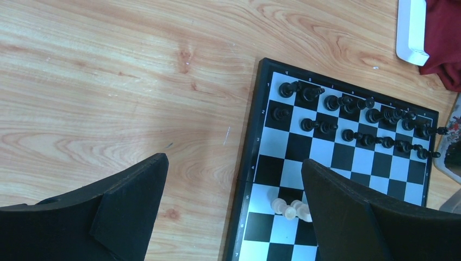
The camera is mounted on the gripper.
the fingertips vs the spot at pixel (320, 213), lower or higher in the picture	Higher.
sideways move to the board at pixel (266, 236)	3.7 cm right.
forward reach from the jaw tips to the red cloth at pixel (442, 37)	23.3 cm.
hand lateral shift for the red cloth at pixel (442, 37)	28.7 cm right.
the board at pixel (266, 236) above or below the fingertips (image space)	Below.
